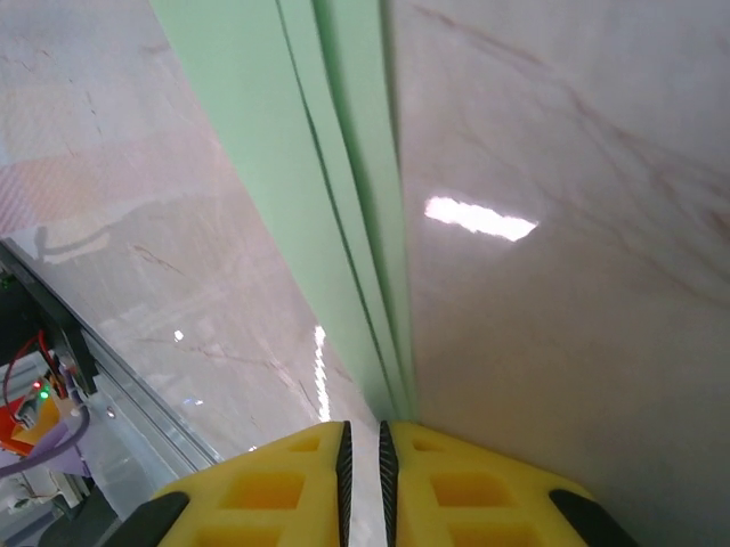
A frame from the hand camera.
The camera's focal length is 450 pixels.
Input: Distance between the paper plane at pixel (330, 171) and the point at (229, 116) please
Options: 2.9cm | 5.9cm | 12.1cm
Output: 2.9cm
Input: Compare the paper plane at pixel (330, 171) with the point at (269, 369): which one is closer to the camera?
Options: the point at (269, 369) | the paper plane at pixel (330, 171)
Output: the paper plane at pixel (330, 171)
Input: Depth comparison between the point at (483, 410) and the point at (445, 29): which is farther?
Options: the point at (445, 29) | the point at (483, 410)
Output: the point at (483, 410)
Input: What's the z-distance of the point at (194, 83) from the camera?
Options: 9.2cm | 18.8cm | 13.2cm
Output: 9.2cm
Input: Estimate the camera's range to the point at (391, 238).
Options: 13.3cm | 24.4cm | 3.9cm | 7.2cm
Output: 7.2cm
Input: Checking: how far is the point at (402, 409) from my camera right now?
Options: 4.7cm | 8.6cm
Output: 8.6cm
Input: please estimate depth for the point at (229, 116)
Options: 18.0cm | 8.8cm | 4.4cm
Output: 8.8cm
